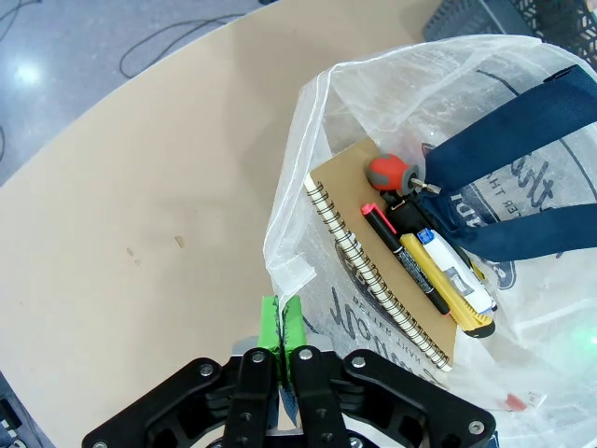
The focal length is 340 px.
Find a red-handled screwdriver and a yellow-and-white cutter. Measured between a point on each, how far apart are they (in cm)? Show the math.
Red-handled screwdriver: at (396, 175), depth ≈ 26.4 cm
Yellow-and-white cutter: at (453, 286), depth ≈ 26.7 cm
Difference across the image ≈ 10.7 cm
Depth difference = 26.7 − 26.4 = 0.3 cm
Total distance = √(difference across the image² + depth difference²) = √(10.7² + 0.3²) = 10.7 cm
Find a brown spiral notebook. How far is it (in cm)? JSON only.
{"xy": [373, 270], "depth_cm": 24.3}
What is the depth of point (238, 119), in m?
0.340
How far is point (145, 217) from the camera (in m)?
0.337
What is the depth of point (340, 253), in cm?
23.9
